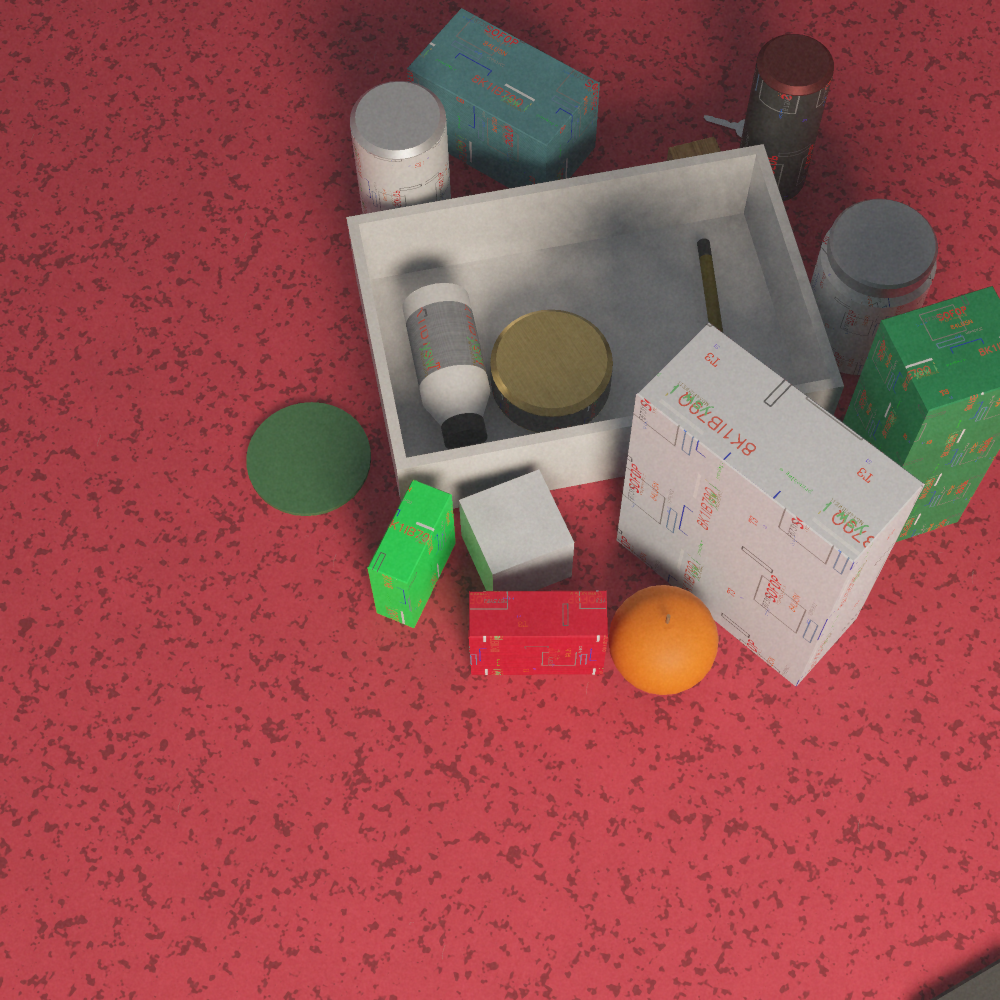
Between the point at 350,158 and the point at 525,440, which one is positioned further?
the point at 350,158

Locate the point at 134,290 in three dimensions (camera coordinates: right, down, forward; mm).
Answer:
(-268, -154, 1236)

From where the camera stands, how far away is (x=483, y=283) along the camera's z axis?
4.044ft

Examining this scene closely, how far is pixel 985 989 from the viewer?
1.008 meters

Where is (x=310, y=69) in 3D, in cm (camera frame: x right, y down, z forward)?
(-14.9, -33.8, 132.1)

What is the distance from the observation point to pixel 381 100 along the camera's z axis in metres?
1.156

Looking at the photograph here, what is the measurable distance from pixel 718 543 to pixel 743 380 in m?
0.115

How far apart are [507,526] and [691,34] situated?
1.569 ft

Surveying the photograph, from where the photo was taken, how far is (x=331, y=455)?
3.847ft

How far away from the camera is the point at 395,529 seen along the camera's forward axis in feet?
3.496

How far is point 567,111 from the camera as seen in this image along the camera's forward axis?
1.206 metres

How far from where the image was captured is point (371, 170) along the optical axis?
3.811ft

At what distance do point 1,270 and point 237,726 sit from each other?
0.402 meters

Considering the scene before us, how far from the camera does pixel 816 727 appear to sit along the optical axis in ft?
3.578

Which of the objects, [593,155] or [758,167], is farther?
[593,155]

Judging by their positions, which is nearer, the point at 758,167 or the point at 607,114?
the point at 758,167

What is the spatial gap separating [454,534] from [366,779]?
174 mm

